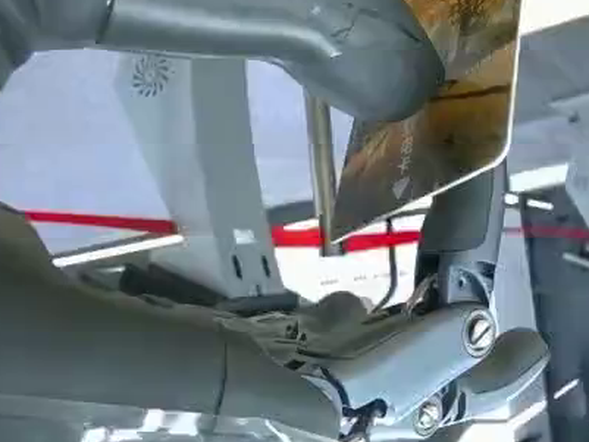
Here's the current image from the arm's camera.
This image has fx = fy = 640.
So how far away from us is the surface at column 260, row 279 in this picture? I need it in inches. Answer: Approximately 53.2 inches
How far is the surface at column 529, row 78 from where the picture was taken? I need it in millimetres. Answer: Approximately 3135 millimetres
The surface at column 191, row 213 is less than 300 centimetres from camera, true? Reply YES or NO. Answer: YES
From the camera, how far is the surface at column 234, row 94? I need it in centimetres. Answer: Approximately 142.4 centimetres
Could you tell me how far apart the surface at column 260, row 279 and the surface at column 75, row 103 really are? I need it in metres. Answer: Approximately 2.002 metres
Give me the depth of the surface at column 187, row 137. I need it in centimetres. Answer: Approximately 130.3 centimetres
